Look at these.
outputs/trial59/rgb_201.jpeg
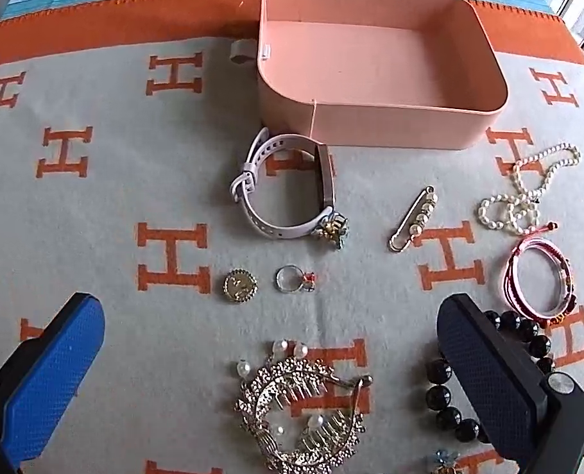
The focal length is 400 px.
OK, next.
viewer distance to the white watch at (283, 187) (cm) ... 25.4
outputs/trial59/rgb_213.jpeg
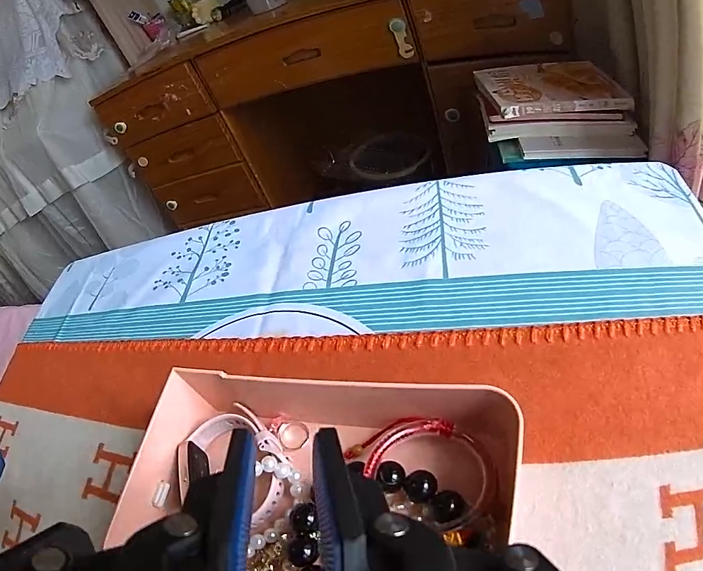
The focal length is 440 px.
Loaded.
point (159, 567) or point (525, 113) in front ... point (159, 567)
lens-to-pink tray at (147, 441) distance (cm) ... 19.2
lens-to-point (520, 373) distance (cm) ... 21.5
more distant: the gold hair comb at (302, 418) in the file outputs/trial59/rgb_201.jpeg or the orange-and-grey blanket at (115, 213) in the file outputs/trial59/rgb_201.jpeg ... orange-and-grey blanket
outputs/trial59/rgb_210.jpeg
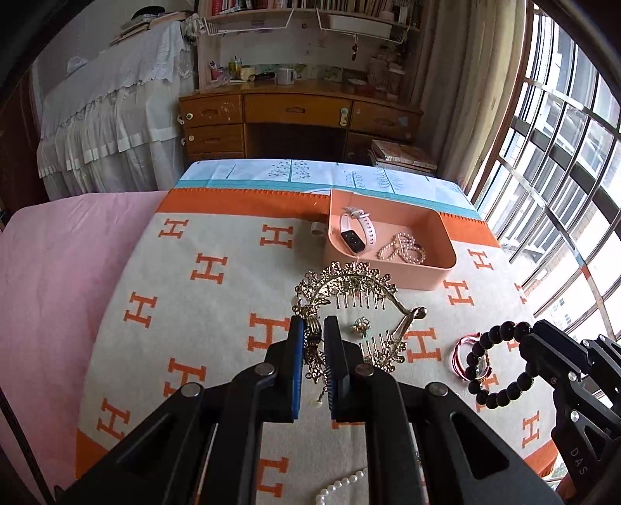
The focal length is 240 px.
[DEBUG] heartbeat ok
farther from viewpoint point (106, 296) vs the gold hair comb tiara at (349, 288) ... point (106, 296)
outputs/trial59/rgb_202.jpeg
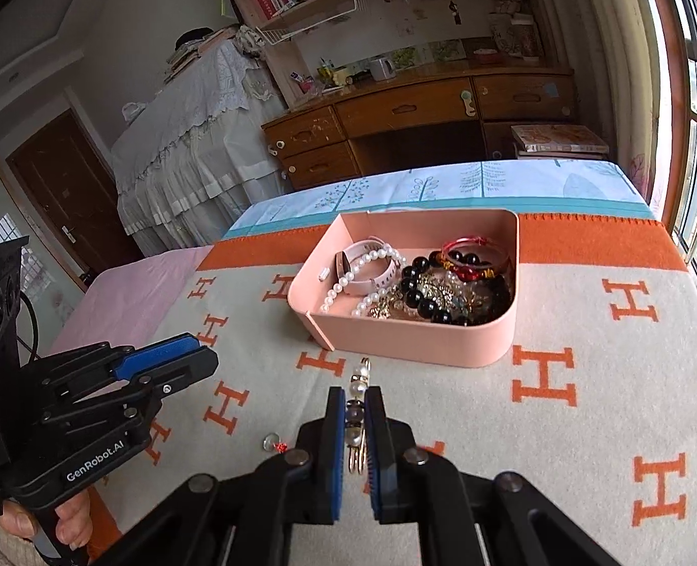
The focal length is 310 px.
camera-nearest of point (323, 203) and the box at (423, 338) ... box at (423, 338)
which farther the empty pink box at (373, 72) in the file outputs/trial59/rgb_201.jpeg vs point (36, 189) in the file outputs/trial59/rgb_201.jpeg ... empty pink box at (373, 72) in the file outputs/trial59/rgb_201.jpeg
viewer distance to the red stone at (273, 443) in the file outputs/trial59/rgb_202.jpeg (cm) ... 20.9
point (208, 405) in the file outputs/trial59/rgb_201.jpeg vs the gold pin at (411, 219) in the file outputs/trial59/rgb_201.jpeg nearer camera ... point (208, 405) in the file outputs/trial59/rgb_201.jpeg
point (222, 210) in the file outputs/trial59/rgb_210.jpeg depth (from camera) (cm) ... 37.1
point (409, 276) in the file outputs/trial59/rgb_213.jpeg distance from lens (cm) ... 28.6
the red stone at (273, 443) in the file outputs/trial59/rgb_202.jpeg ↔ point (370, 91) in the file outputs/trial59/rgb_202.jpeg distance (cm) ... 107.6
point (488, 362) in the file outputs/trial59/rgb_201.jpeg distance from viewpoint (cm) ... 8.5
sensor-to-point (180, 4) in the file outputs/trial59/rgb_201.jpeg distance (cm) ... 30.8
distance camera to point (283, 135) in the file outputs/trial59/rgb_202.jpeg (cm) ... 115.9
